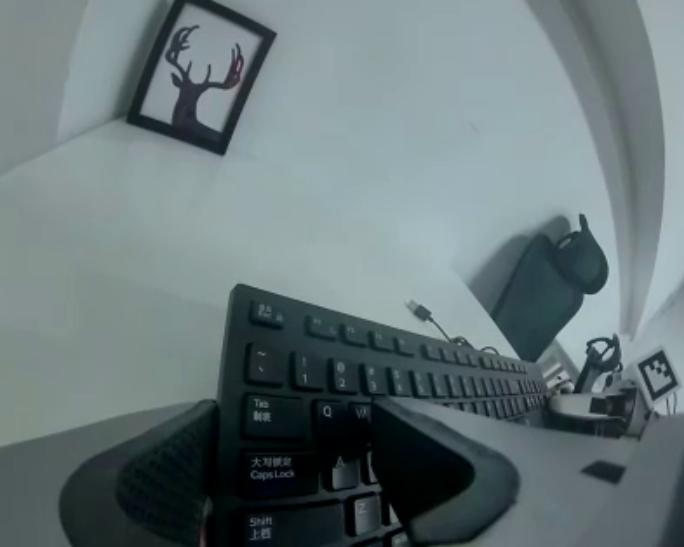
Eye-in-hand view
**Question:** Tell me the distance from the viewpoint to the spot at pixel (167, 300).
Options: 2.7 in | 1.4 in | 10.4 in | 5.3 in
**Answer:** 5.3 in

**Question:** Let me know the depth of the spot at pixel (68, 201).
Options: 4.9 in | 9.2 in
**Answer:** 4.9 in

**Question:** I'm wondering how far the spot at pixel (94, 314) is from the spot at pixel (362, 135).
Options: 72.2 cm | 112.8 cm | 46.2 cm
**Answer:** 46.2 cm

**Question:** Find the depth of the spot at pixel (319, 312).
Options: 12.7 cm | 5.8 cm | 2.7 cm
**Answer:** 12.7 cm

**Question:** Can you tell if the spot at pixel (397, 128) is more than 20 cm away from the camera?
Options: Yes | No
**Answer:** Yes

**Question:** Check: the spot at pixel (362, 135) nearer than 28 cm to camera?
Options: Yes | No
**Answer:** No

